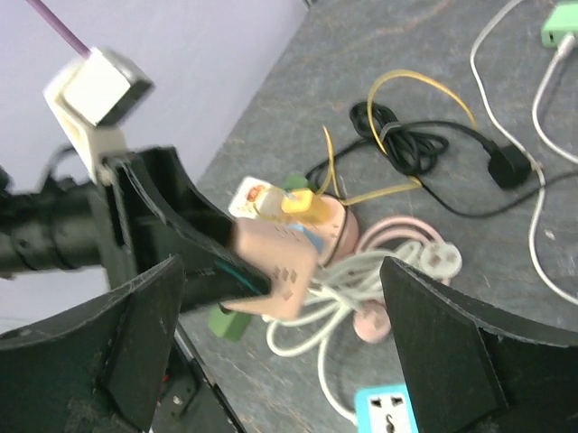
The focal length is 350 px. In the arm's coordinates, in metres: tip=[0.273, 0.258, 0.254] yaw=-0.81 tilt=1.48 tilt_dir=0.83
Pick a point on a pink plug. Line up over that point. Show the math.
Pink plug: pixel (372, 325)
Spot straight below the gripper: (453, 362)
Error right in the image ≈ -0.062 m
Error up in the image ≈ 0.040 m
Image right, in the arm's axes = (cos(yaw), sin(yaw)) = (cos(-0.81), sin(-0.81)) = (0.689, -0.724)
Image up, in the arm's axes = (-sin(yaw), cos(yaw)) = (0.724, 0.689)
Move = error right · image right + error up · image up = -0.062 · (0.689, -0.724) + 0.040 · (0.724, 0.689) = (-0.014, 0.072) m
Goal = tip + move = (0.273, 0.258) + (-0.014, 0.072) = (0.259, 0.330) m
Length of the move = √((-0.014)² + 0.072²) = 0.073 m
Already lined up (within 0.02 m)? 0.073 ≥ 0.02, so no
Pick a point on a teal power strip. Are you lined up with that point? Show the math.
Teal power strip: pixel (563, 22)
Spot straight below the gripper: (453, 362)
Error right in the image ≈ 0.194 m
Error up in the image ≈ 0.295 m
Image right, in the arm's axes = (cos(yaw), sin(yaw)) = (cos(-0.81), sin(-0.81)) = (0.689, -0.724)
Image up, in the arm's axes = (-sin(yaw), cos(yaw)) = (0.724, 0.689)
Move = error right · image right + error up · image up = 0.194 · (0.689, -0.724) + 0.295 · (0.724, 0.689) = (0.347, 0.063) m
Goal = tip + move = (0.273, 0.258) + (0.347, 0.063) = (0.620, 0.321) m
Length of the move = √(0.347² + 0.063²) = 0.353 m
Lined up (within 0.02 m)? 0.353 ≥ 0.02, so no
